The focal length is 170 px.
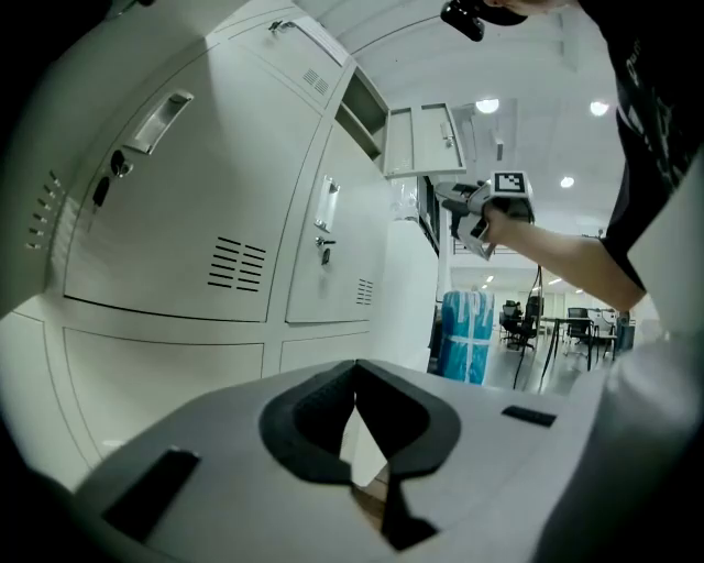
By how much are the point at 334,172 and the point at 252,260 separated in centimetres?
24.4

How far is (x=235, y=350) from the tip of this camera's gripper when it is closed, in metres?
0.18

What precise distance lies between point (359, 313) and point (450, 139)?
643 mm

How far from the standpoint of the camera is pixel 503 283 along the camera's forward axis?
4.76m

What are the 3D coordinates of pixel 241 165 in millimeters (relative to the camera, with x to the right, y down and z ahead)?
(-149, -154, 171)

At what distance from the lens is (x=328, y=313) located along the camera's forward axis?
0.31 m

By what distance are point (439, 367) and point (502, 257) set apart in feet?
19.71

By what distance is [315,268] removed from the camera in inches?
11.02

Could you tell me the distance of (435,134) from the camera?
1.431 ft

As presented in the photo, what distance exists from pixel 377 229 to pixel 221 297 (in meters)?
0.39

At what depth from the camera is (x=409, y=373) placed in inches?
3.42

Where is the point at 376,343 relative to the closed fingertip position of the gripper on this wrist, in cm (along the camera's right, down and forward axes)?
(6.3, 13.5, 35.9)

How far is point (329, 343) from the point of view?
1.040 feet

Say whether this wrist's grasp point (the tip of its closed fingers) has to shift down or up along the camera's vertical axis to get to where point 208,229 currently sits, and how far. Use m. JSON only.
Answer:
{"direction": "up", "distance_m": 0.113}

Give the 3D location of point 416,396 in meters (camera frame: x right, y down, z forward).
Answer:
(0.029, 0.053, 0.064)

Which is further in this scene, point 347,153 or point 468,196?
point 347,153

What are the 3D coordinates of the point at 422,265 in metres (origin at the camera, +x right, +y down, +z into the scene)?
(0.276, -0.057, 0.622)

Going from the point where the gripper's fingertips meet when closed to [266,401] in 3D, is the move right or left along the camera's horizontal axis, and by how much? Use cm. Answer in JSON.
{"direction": "left", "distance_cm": 4.5}

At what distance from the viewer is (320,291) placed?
11.48 inches

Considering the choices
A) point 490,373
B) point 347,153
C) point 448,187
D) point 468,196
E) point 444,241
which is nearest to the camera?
point 468,196

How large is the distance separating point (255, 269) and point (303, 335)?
0.438 feet

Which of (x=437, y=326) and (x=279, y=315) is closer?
(x=279, y=315)

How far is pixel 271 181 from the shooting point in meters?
0.21

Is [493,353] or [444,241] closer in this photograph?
[493,353]

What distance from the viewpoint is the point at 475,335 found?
1.16 metres

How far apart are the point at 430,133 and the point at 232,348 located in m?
0.80

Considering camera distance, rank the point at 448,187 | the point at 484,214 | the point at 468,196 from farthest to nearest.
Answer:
the point at 448,187 > the point at 468,196 > the point at 484,214
